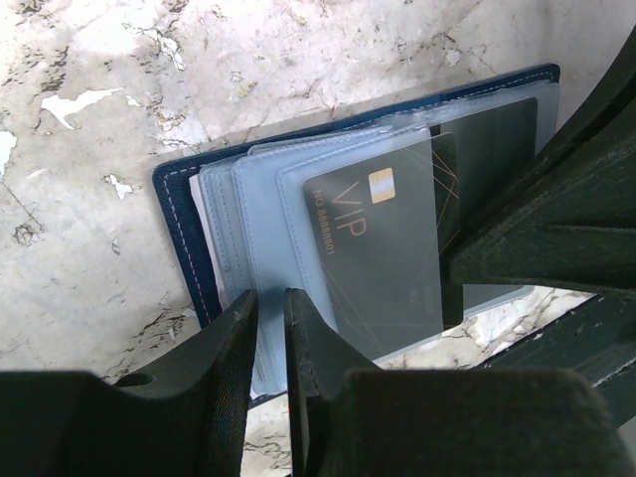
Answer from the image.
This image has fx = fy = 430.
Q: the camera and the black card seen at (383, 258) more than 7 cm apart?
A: yes
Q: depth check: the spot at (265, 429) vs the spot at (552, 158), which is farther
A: the spot at (265, 429)
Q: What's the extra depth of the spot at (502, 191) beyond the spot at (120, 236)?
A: 2.6 cm
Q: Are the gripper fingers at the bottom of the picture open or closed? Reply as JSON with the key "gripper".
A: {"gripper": "nearly closed"}
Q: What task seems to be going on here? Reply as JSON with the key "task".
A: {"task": "handling a card in a holder with clear sleeves"}
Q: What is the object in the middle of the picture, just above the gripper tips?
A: a card holder with clear sleeves
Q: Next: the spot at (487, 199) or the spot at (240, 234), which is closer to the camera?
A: the spot at (240, 234)
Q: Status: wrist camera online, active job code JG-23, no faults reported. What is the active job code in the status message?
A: JG-23
